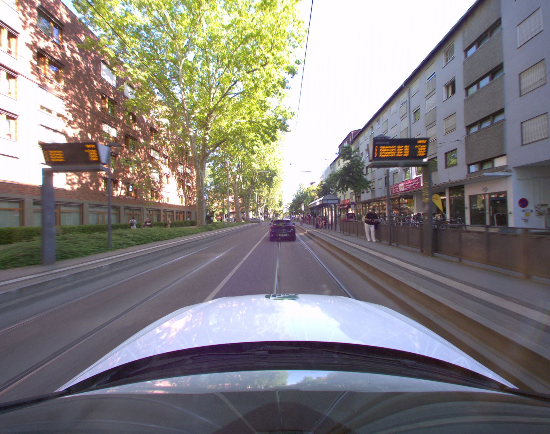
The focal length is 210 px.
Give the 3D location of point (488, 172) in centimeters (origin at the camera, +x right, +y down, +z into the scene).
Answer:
(1241, -254, 1219)

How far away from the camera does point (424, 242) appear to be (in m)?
6.27

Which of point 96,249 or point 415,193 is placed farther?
point 415,193

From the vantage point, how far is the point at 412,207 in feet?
72.1

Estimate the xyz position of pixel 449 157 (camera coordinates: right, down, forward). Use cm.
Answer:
(1409, -478, 1702)

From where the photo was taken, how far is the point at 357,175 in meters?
25.1

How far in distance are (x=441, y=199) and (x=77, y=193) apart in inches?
1368

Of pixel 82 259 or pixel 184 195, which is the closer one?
pixel 82 259

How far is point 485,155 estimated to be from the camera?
13614mm

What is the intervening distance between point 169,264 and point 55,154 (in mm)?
4561

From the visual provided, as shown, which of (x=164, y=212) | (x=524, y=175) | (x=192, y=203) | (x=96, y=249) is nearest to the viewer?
(x=96, y=249)

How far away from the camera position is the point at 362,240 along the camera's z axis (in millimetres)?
9819

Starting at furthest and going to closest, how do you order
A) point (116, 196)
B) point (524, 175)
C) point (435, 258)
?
point (116, 196) → point (524, 175) → point (435, 258)

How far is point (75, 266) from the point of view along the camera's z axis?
18.8 ft

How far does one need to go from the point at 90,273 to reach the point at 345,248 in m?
7.56

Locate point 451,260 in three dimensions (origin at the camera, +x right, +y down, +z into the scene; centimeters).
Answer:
(450, 116, 536)

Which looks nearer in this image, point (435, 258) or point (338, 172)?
point (435, 258)

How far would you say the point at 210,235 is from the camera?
14.9 metres

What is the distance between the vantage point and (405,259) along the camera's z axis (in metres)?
5.49

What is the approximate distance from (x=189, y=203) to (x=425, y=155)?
143 feet

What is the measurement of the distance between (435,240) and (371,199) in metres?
24.0

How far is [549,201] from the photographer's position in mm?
12104

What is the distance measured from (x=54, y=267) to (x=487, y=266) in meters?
11.0
